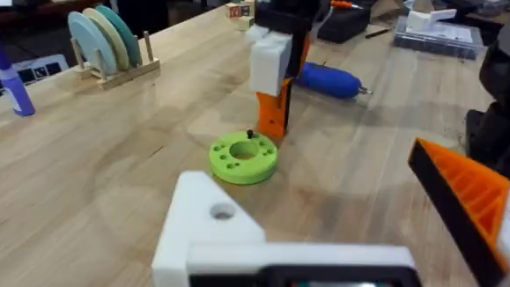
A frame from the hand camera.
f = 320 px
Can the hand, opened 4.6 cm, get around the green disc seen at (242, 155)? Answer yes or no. No
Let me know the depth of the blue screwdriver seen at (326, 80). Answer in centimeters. About 55.9 cm
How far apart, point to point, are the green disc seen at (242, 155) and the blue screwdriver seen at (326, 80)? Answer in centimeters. About 22.4 cm
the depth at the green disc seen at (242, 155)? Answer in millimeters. About 429 mm
